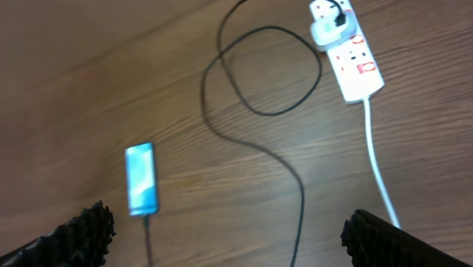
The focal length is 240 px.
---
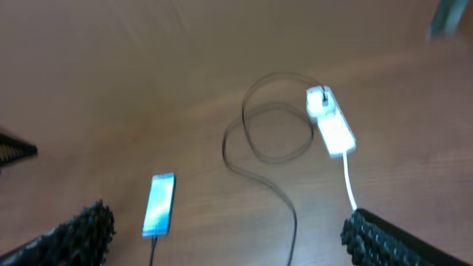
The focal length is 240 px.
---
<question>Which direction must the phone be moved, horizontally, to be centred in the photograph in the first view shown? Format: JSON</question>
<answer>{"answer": "right"}</answer>
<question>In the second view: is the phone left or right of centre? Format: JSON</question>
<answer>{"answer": "left"}</answer>
